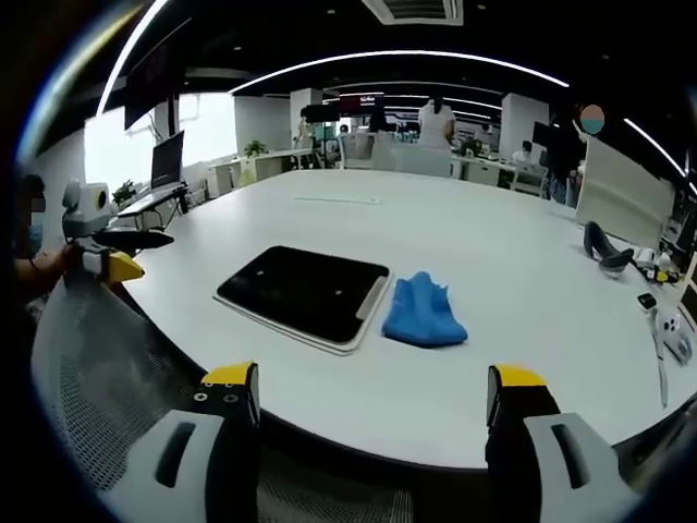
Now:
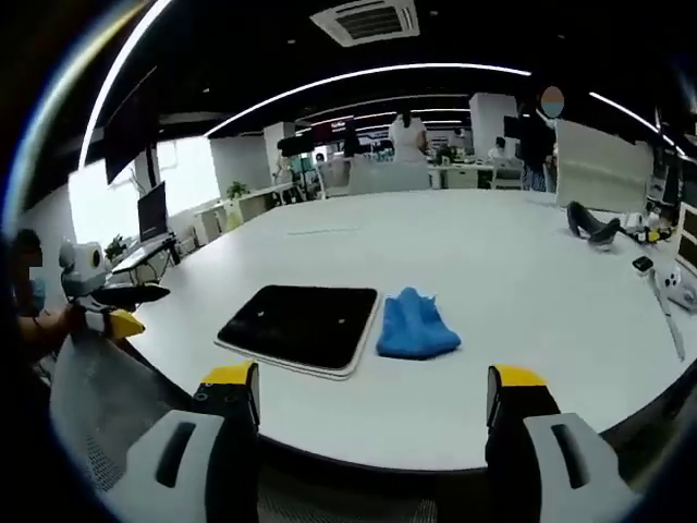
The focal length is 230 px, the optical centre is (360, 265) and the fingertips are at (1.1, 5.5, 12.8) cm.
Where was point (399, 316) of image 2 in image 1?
[409, 298]
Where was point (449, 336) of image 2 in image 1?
[457, 329]
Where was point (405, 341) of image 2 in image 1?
[412, 326]
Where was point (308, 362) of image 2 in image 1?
[310, 331]
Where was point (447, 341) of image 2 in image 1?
[454, 334]
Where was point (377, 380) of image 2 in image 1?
[380, 362]
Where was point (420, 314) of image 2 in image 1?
[431, 302]
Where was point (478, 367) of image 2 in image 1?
[481, 365]
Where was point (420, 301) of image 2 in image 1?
[433, 288]
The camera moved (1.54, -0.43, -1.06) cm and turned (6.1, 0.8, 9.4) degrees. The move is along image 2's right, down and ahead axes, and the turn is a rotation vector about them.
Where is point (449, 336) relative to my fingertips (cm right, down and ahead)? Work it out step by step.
In image 1: (457, 329)
Lens distortion: too large to triangulate
Depth by eye ≈ 22.3 cm
Right of the camera ≈ 9.4 cm
Down from the camera ≈ 7.5 cm
From the fingertips = (right, down, depth) - fingertips = (9.4, 7.5, 22.3) - (1.1, 5.5, 12.8) = (8.3, 2.0, 9.5) cm
Would closing now pinch that exact spot? no
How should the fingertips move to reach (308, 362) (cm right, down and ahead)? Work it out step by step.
In image 1: (310, 331)
Lens distortion: too large to triangulate
Depth by eye ≈ 23.7 cm
Right of the camera ≈ -5.8 cm
Down from the camera ≈ 10.9 cm
From the fingertips = (right, down, depth) - fingertips = (-5.8, 10.9, 23.7) - (1.1, 5.5, 12.8) = (-6.9, 5.4, 10.9) cm
Would closing now pinch that exact spot? no
